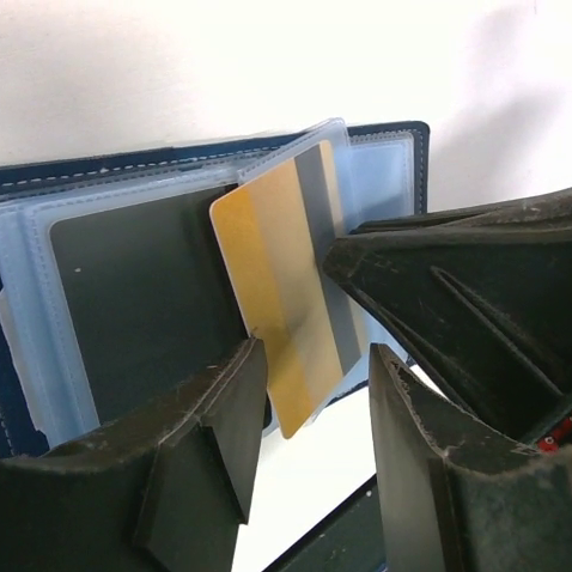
If I tell a helper to swap the black card seen at (157, 320) with the thin credit card seen at (277, 218), in which direction would they carry the black card seen at (157, 320) across the image, left or right?
right

Would light from a torch held at the thin credit card seen at (277, 218) have to travel right or left across the picture to reach the black card seen at (157, 320)?
left

Reading the image line by line, starting at the top like a page of text, which of the thin credit card seen at (277, 218) or the black card seen at (157, 320) comes earlier?
the thin credit card

